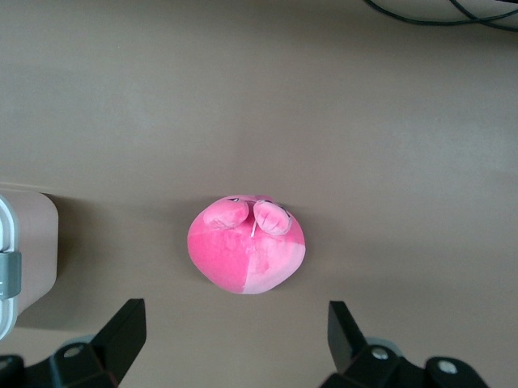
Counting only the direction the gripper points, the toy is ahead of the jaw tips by 26.7 centimeters.
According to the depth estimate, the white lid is 42.7 centimeters from the camera.
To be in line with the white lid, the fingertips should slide 33.4 centimeters to the left.
